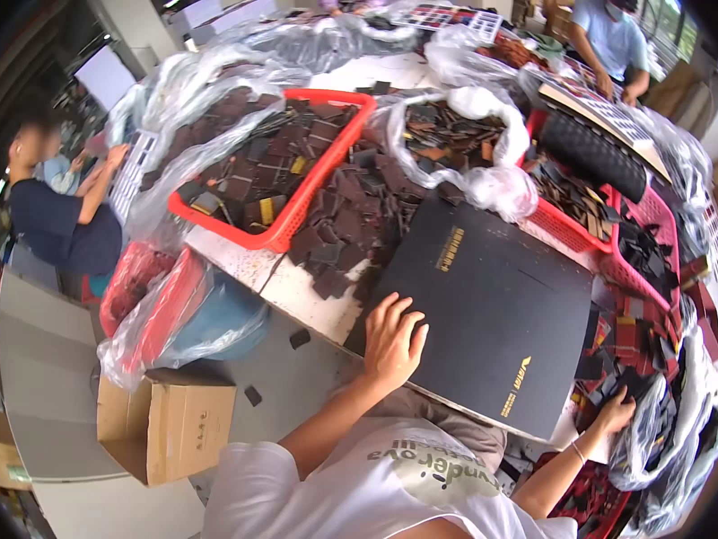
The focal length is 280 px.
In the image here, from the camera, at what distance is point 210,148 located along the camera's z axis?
516 mm

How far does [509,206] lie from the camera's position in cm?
46.3

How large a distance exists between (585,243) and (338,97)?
0.67 m

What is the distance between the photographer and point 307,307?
0.52 metres

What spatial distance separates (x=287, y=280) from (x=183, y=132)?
0.53 metres

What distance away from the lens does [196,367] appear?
0.96 metres

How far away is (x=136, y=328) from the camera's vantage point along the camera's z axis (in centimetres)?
58.5

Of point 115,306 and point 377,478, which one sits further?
point 115,306

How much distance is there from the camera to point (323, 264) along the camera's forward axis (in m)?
0.53

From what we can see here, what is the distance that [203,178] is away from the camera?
0.56 meters

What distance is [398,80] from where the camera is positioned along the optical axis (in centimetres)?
83.2

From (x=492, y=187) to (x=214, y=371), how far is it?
4.065 feet

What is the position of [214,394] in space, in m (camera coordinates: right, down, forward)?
(-0.636, 0.551, 1.003)

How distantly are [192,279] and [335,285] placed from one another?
51.5 cm

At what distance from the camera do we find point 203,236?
600mm

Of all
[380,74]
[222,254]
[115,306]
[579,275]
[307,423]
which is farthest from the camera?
[380,74]

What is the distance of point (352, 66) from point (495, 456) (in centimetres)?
136.4

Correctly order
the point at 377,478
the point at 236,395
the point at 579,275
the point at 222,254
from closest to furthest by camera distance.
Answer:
the point at 377,478, the point at 579,275, the point at 222,254, the point at 236,395

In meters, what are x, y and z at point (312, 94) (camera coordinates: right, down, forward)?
(-0.121, -0.464, 0.617)

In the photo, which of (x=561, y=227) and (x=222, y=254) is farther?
(x=222, y=254)

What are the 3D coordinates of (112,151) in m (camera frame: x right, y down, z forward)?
(-0.944, -0.458, 0.663)

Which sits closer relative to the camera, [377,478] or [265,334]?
[377,478]

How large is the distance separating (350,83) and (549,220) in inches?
31.04
